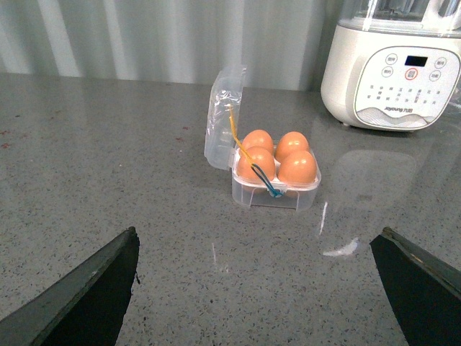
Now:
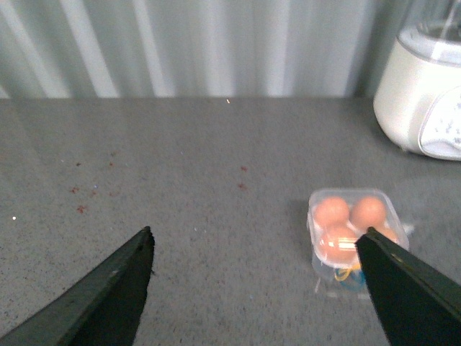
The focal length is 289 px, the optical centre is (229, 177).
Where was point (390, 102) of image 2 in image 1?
[330, 78]
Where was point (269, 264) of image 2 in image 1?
[187, 192]
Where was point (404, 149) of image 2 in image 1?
[345, 123]
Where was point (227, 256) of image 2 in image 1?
[146, 185]
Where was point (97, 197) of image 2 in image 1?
[27, 139]
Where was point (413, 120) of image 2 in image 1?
[348, 89]
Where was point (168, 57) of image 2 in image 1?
[130, 37]
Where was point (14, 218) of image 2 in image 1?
out of view
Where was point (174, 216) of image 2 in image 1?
[102, 155]
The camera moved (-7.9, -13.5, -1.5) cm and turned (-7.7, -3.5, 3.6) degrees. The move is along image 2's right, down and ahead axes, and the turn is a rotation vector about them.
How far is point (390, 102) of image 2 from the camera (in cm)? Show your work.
Match in image 1: (330, 78)
Lens distortion: small
Without the rotation = (330, 78) rotated by (7.7, 3.5, -3.6) degrees = (349, 22)
Shift in y = 22 - 102 = -80 px
Pixels from centre = 22 - 177 = -155 px
Depth = (focal length * move down - pixels from centre * move ahead) / shift = (289 * (-13.5) - (-155) * (-1.5)) / (-80) = (-3901.5 - 232.5) / (-80) = -4134 / (-80) = 51.7 cm
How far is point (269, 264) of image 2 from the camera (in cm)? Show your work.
Match in image 1: (187, 192)
Lens distortion: small
Without the rotation = (187, 192) rotated by (7.7, 3.5, -3.6) degrees = (205, 155)
Shift in y = 155 - 264 = -109 px
Pixels from centre = 155 - 177 = -22 px
Depth = (focal length * move down - pixels from centre * move ahead) / shift = (289 * (-13.5) - (-22) * (-1.5)) / (-109) = (-3901.5 - 33) / (-109) = -3934.5 / (-109) = 36.1 cm
